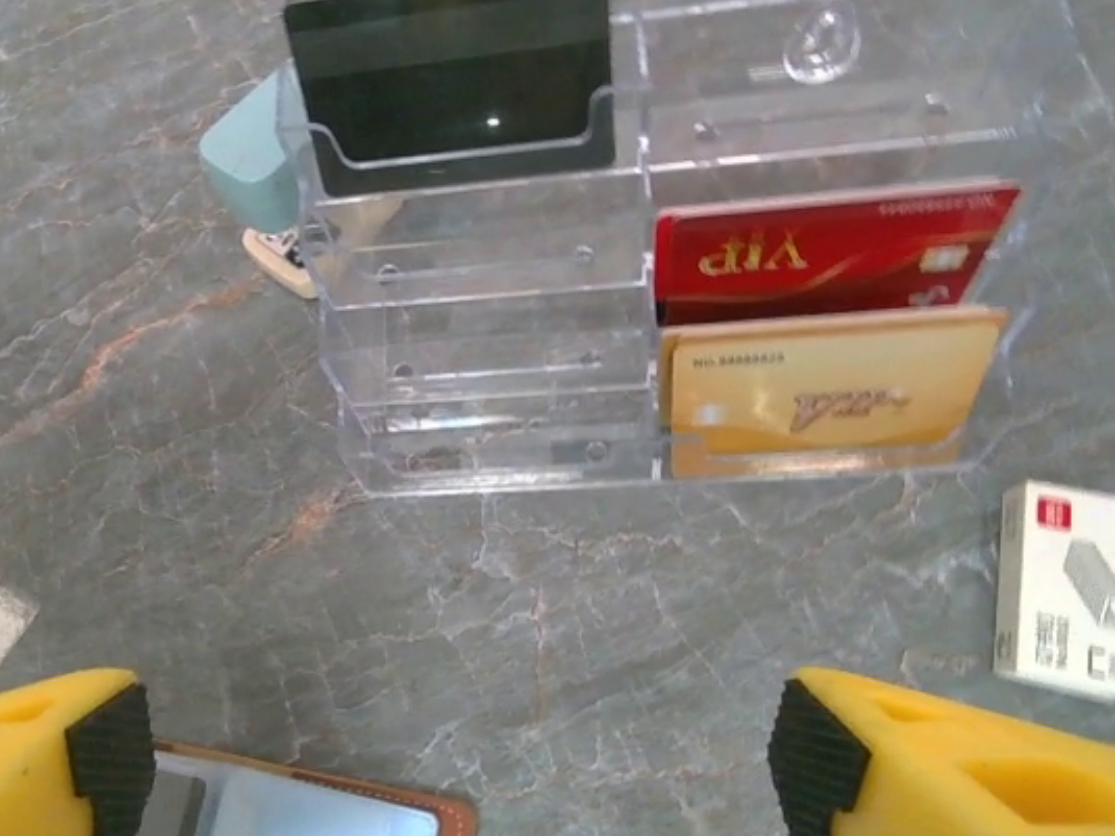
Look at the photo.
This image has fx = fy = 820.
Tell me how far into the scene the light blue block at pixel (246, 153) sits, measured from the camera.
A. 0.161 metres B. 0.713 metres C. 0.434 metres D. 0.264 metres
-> D.
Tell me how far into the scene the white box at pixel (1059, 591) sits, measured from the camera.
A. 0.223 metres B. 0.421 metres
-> A.
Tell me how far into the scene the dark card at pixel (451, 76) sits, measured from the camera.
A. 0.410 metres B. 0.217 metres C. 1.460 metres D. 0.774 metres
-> B.
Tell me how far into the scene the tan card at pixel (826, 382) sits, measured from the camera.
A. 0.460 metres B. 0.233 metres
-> B.
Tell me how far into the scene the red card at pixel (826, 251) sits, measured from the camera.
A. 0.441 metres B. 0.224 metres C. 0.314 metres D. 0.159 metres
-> B.
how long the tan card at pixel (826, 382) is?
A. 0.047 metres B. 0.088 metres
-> B.
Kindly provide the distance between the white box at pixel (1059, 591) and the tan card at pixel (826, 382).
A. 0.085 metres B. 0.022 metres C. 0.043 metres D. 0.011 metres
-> A.
